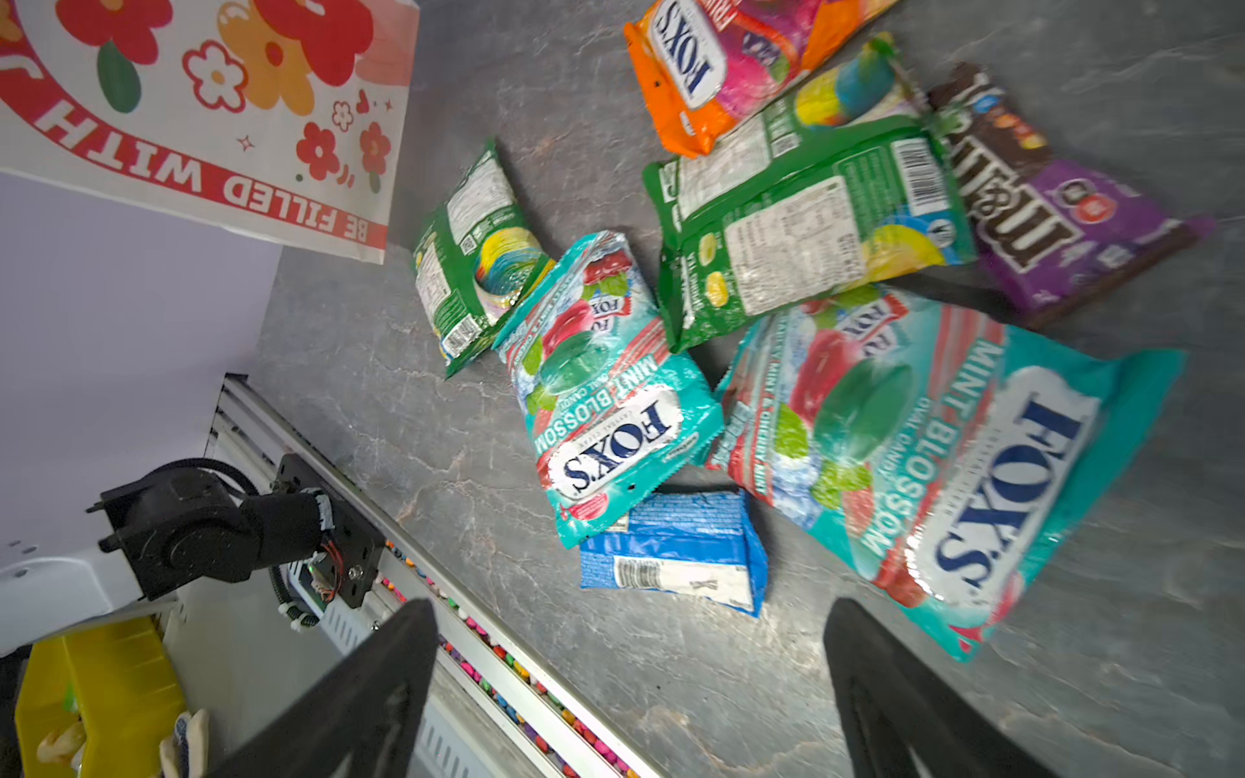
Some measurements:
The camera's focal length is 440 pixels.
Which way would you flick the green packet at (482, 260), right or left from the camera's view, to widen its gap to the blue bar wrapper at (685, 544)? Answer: left
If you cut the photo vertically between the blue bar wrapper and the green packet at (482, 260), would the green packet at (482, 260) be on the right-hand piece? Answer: no
